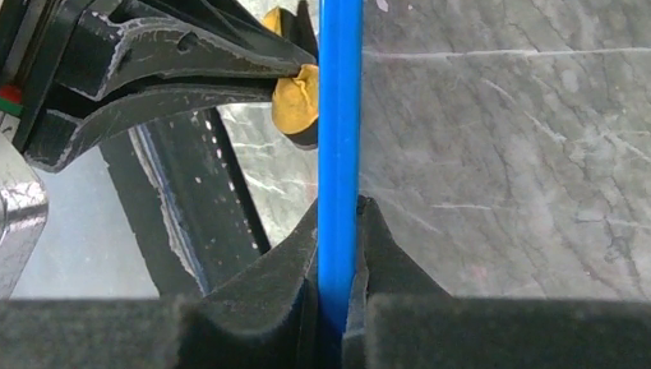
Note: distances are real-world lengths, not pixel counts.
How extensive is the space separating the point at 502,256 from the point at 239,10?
0.169 meters

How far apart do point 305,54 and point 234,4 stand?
0.037 m

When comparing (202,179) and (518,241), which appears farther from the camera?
(202,179)

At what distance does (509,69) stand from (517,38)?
0.046 feet

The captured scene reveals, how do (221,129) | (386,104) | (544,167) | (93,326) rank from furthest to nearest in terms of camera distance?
1. (221,129)
2. (386,104)
3. (544,167)
4. (93,326)

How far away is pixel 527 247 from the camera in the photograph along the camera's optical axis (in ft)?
0.861

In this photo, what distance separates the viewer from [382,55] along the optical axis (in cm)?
27.8

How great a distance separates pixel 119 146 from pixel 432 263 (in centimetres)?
24.6

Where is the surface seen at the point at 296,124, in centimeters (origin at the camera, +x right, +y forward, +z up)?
(-1.1, 22.8, 2.5)

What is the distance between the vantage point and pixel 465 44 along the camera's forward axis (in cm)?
25.2

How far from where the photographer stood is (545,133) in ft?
0.795

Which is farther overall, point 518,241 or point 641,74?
point 518,241

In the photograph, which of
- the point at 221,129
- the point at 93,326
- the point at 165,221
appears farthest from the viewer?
the point at 165,221

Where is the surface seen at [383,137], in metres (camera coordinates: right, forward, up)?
(0.031, 0.291, 0.025)

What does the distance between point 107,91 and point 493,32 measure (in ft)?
0.549

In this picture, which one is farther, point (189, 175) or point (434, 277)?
point (189, 175)

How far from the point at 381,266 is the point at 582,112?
0.577 feet

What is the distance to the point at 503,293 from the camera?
0.277 metres

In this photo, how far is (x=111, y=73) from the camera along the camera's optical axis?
0.494 feet

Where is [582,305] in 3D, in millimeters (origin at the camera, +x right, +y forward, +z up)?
(16, 33, -7)

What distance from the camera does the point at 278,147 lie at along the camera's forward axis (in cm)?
33.4

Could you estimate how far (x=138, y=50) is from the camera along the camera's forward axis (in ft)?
0.519

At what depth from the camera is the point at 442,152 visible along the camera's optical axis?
27.4 centimetres
